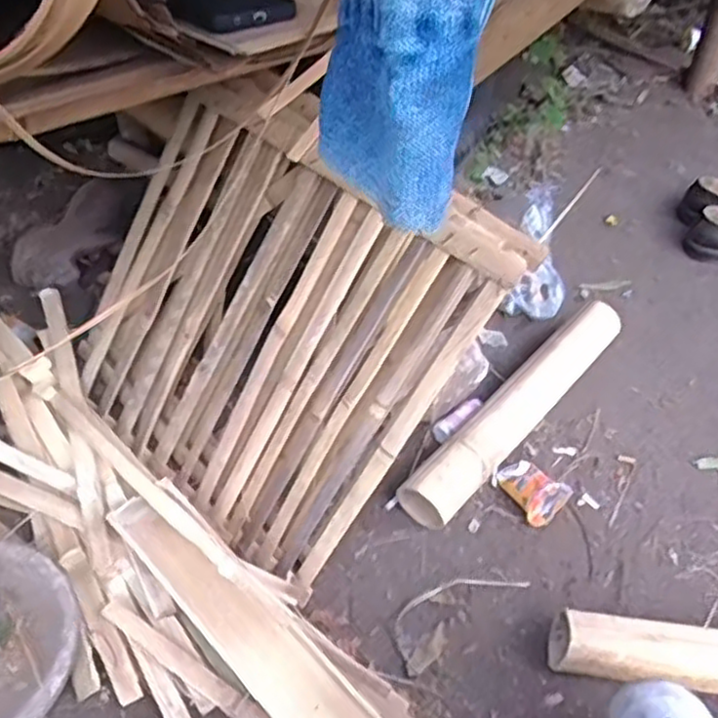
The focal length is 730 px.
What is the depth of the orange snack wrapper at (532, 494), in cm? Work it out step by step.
Edge pixels: (498, 468), (554, 517)
True size ≈ 10.4 cm
Apparent size = sqrt((554 - 498)^2 + (517 - 468)^2) = 74 px
Distance = focal length * true size / apparent size = 730 * 10.4 / 74 = 102.6 cm
